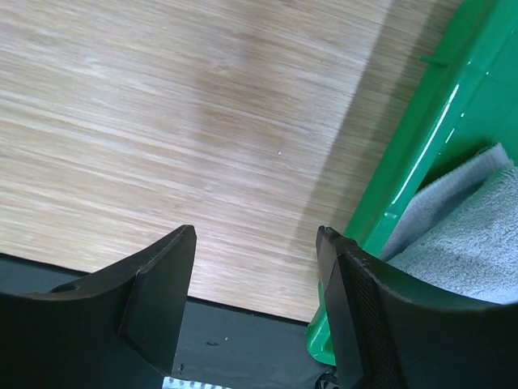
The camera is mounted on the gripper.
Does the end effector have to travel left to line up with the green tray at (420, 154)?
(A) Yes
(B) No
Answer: (B) No
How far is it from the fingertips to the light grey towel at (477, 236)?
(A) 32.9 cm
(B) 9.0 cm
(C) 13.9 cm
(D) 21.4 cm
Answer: (C) 13.9 cm
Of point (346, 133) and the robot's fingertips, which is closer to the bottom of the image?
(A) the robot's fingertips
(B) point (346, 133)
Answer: (A) the robot's fingertips
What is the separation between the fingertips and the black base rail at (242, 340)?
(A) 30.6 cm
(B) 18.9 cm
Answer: (B) 18.9 cm
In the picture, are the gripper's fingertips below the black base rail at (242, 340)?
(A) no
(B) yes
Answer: (A) no
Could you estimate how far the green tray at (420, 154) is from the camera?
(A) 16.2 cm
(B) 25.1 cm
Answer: (A) 16.2 cm
